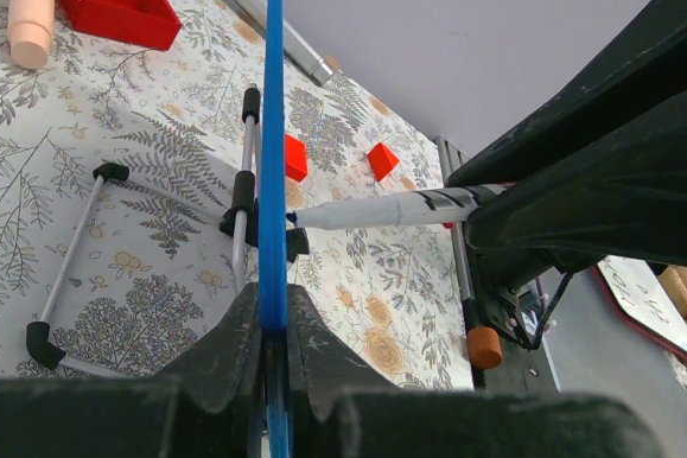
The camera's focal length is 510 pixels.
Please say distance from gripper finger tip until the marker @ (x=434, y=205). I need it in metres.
~0.052m
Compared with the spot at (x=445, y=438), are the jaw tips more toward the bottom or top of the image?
top
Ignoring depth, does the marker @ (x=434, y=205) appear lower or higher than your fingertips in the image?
higher
